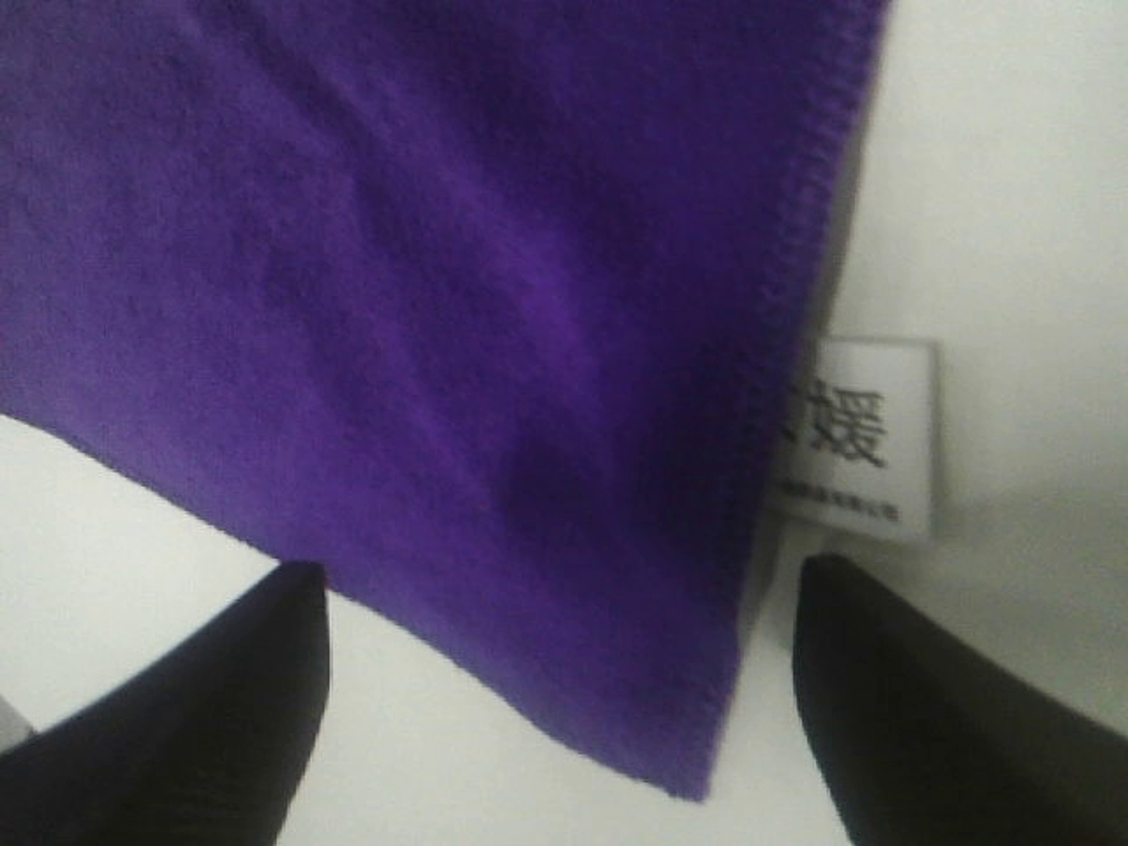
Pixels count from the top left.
Side to side, the width of the tag @ 855,466 is about 1.6 centimetres.
Between the towel @ 425,289 and the tag @ 855,466, the distance is 6.2 centimetres.
